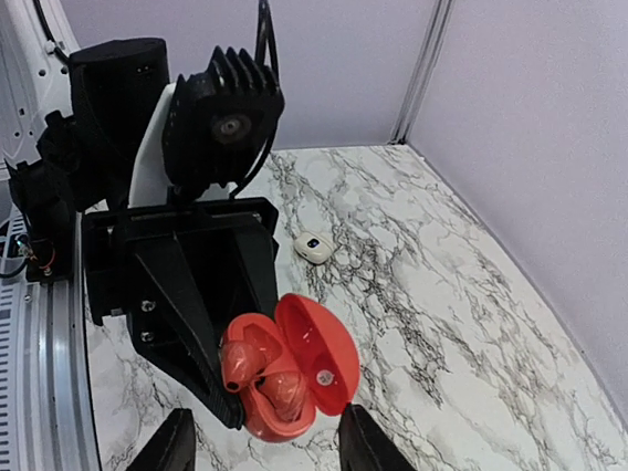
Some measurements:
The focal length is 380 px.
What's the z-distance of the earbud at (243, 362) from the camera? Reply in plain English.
I'd estimate 12.1 cm.
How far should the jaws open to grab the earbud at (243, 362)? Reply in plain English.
It measures about 1.5 cm.
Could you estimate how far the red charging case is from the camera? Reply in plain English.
Roughly 12.8 cm.
